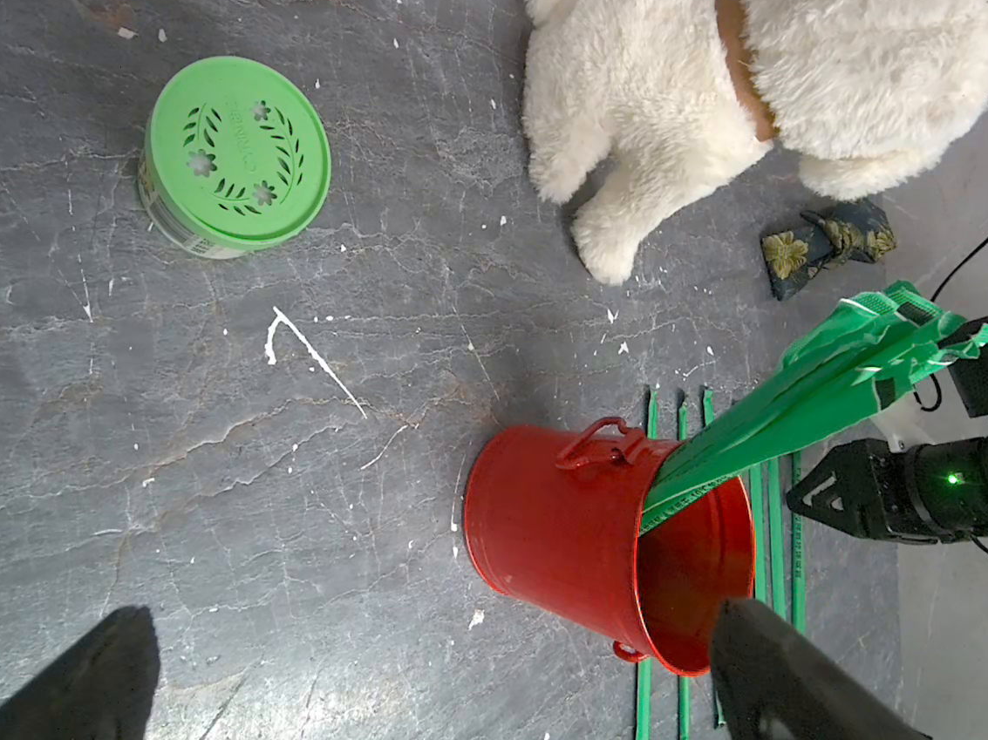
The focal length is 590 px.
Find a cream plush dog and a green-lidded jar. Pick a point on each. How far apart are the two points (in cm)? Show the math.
Cream plush dog: at (854, 57), depth ≈ 26.6 cm
Green-lidded jar: at (232, 177), depth ≈ 21.7 cm
Offset across the image ≈ 27.2 cm
Depth offset = 26.6 - 21.7 = 4.9 cm
Straight-line distance = sqrt(offset across the image^2 + depth offset^2) = sqrt(27.2^2 + 4.9^2) = 27.6 cm
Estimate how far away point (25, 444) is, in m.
0.215
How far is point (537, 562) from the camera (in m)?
0.277
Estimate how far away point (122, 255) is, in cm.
23.8
